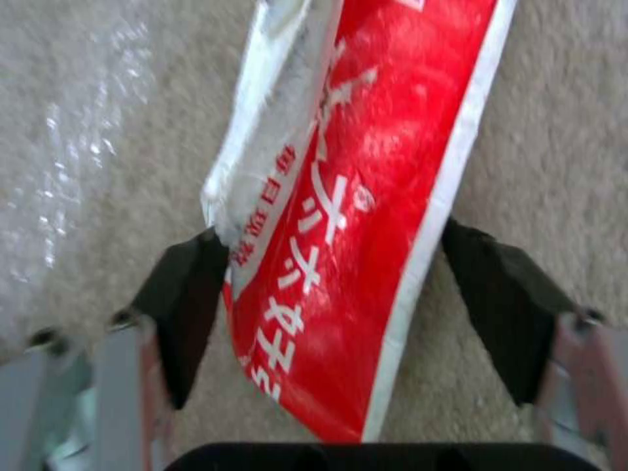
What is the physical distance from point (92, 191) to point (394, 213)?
15.3 centimetres

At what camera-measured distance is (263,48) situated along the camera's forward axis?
130mm

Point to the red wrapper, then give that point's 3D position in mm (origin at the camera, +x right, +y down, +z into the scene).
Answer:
(354,216), at (15, -6, 118)

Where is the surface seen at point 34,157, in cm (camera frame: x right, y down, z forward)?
(-15.4, -3.3, 17.4)

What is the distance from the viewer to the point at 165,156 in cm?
15.6

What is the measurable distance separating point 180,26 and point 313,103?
0.08 metres

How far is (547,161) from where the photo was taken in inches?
4.70

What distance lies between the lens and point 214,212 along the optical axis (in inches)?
5.08

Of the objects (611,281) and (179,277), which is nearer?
(179,277)

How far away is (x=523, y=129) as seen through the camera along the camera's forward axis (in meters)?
0.12

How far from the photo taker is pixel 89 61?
0.17 meters

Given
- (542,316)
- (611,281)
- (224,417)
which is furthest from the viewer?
(224,417)

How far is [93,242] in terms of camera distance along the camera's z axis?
16.3cm

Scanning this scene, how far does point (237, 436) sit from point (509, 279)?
11.9 centimetres

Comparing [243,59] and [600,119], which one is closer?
[600,119]

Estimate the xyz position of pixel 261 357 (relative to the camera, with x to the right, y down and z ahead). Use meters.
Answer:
(-0.021, 0.036, 0.126)

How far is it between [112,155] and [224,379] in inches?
4.09

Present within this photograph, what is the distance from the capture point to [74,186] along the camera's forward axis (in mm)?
167
